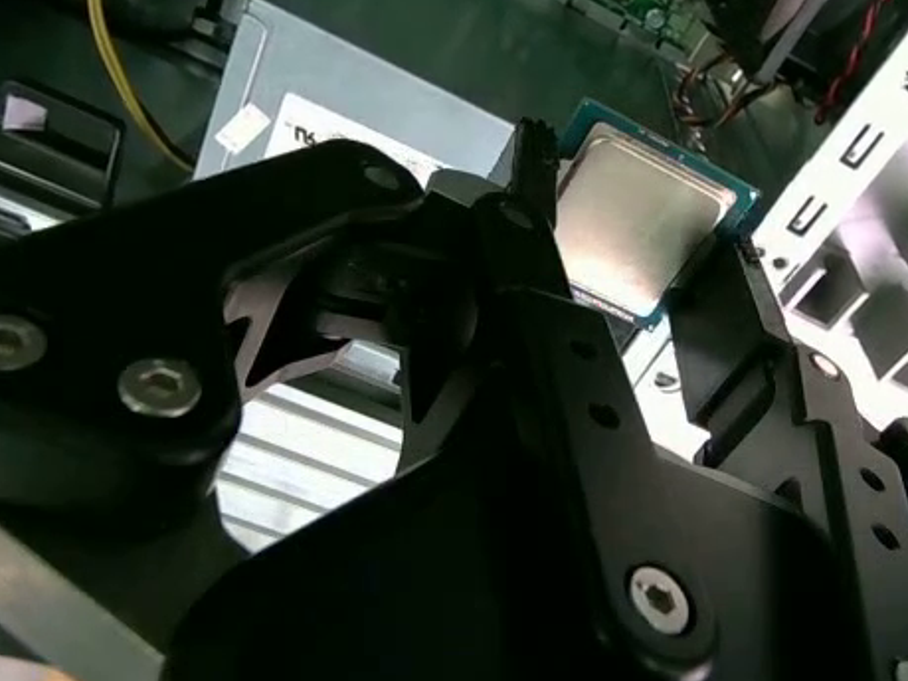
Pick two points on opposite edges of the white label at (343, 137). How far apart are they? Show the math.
Physical size: about 3.8 cm
Opposite edges: (275, 124), (417, 151)
Size in pixels = sqrt((417 - 275)^2 + (151 - 124)^2) = 145 px
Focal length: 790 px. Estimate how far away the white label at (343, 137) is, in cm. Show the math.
Depth = focal length * physical size / size in pixels = 790 * 3.8 / 145 = 20.7 cm
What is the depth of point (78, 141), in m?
0.216
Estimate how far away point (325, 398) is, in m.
0.368
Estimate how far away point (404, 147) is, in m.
0.209
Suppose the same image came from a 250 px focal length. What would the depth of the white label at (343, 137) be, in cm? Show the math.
Depth = focal length * physical size / size in pixels = 250 * 3.8 / 145 = 6.6 cm
